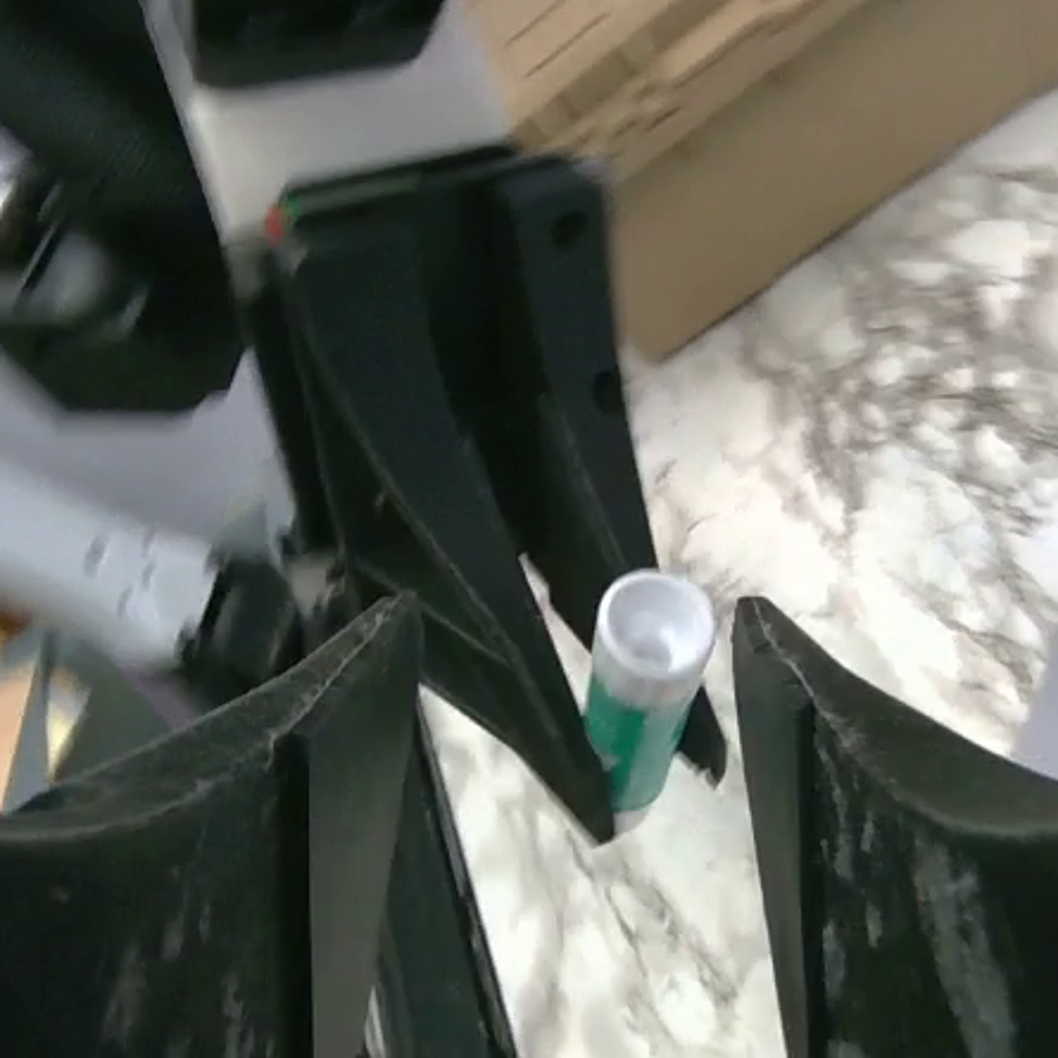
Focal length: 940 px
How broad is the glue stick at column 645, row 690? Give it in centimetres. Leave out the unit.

1.8

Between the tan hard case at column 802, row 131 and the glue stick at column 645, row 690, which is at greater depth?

tan hard case

